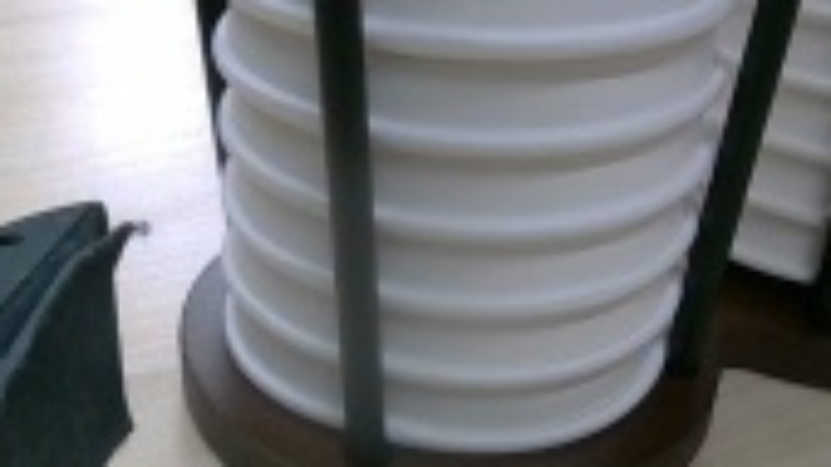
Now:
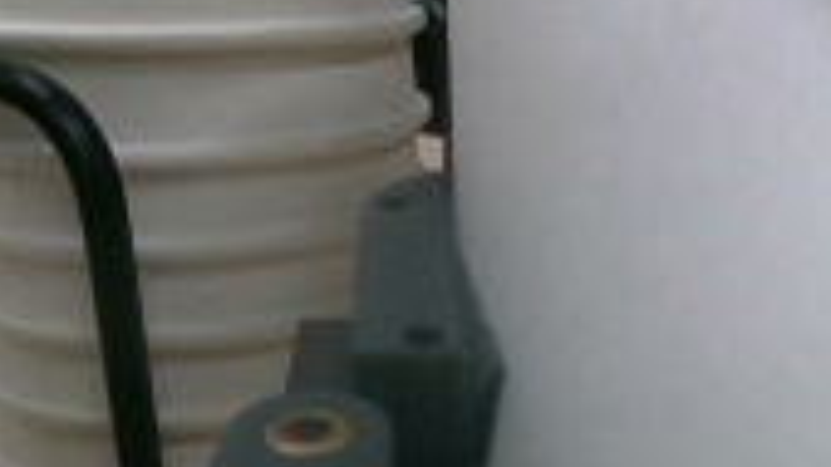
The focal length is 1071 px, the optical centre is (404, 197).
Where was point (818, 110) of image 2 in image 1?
out of view
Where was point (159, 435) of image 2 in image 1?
out of view
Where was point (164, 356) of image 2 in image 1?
out of view
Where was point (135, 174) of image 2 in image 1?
out of view
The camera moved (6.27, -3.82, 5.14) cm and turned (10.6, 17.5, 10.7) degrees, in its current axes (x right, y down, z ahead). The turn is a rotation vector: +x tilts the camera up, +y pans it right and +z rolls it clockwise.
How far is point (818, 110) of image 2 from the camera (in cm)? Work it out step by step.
Same point in image 1: out of view, so can't triangulate
Depth by eye ≈ 7.0 cm
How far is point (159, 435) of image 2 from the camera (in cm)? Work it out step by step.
Same point in image 1: out of view, so can't triangulate
Depth by eye ≈ 16.2 cm
